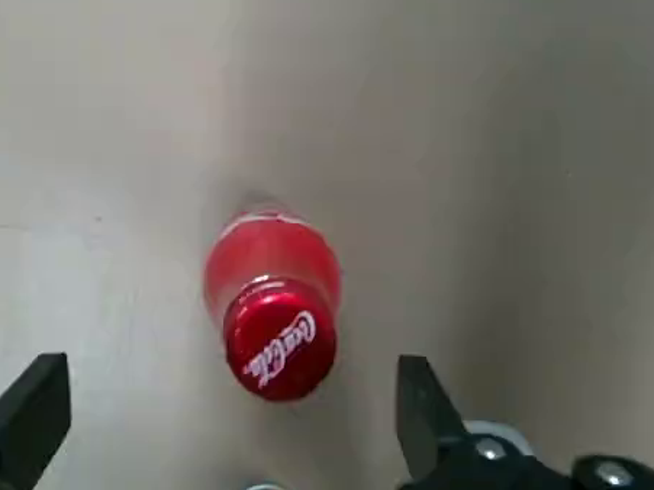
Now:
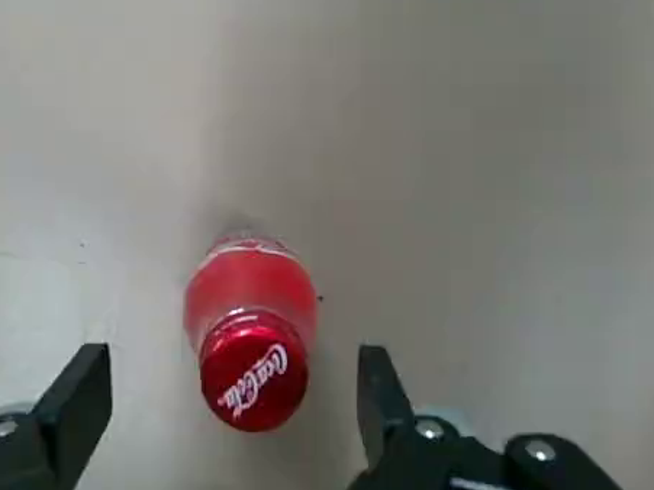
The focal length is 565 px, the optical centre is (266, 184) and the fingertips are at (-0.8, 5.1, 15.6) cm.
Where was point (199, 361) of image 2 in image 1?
[222, 329]
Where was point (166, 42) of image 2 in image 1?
[180, 18]
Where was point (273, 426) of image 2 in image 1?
[301, 395]
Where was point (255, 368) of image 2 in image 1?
[281, 336]
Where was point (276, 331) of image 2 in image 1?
[303, 298]
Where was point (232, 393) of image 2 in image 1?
[258, 361]
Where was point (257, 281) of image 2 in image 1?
[280, 250]
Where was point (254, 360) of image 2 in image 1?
[281, 328]
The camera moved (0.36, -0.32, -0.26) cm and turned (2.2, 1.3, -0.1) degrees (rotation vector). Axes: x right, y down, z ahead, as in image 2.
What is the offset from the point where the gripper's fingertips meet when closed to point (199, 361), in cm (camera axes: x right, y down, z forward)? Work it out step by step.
Match in image 1: (222, 329)
Lens distortion: small, but the parallax is too slight for a reliable depth
Depth by eye ≈ 14.4 cm
Right of the camera = (x − centre x) × depth ÷ focal length = (199 − 266) × 14.4 ÷ 565 = -1.7 cm
Down from the camera = (y − centre y) × depth ÷ focal length = (361 − 184) × 14.4 ÷ 565 = 4.5 cm
Offset = (right, down, depth) − fingertips = (-1.7, 4.5, 14.4) − (-0.8, 5.1, 15.6) = (-0.9, -0.6, -1.2) cm
Between the fingers? yes
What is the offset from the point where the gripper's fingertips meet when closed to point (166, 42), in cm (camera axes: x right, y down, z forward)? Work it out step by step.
Match in image 1: (180, 18)
Lens distortion: small
Corrected for the turn = (180, 18) rotated by (-2.2, -1.3, 0.1) degrees = (168, 41)
Shift in x = 168 − 166 = 2 px, too small to triangulate
Depth by eye ≈ 32.2 cm
Right of the camera = (x − centre x) × depth ÷ focal length = (166 − 266) × 32.2 ÷ 565 = -5.7 cm
Down from the camera = (y − centre y) × depth ÷ focal length = (42 − 184) × 32.2 ÷ 565 = -8.1 cm
Offset = (right, down, depth) − fingertips = (-5.7, -8.1, 32.2) − (-0.8, 5.1, 15.6) = (-4.9, -13.2, 16.6) cm
Between the fingers? no
